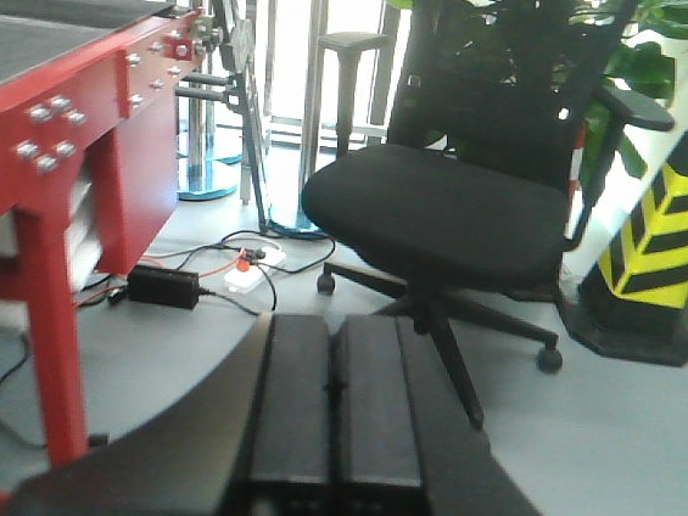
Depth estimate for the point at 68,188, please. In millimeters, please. Roughly 646mm from the viewpoint.
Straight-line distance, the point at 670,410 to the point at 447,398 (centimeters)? About 157.1cm apart.
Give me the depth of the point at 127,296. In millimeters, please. It's about 1585mm away.
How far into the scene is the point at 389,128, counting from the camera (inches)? 59.2in.
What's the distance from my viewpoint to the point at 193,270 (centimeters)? The depth is 171.5cm.
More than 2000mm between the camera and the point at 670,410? Nope.
